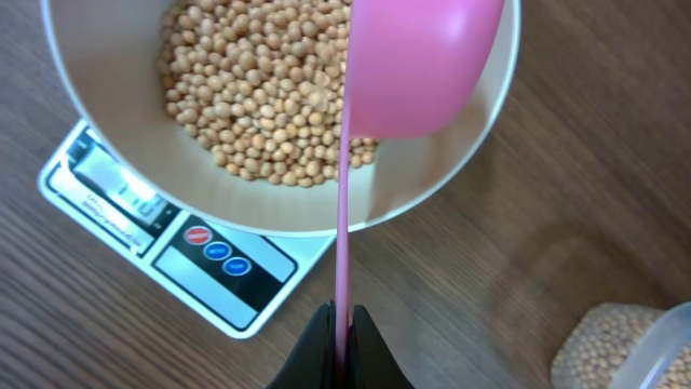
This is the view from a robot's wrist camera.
Question: Which is closer to the camera if you compare point (205, 320) and point (338, 82)?
Answer: point (338, 82)

Question: What is the distance between the camera and point (28, 196) in cm?
Answer: 20.5

Question: Is it more than 10 cm from the camera to point (325, 348)? Yes or no?
Answer: No.

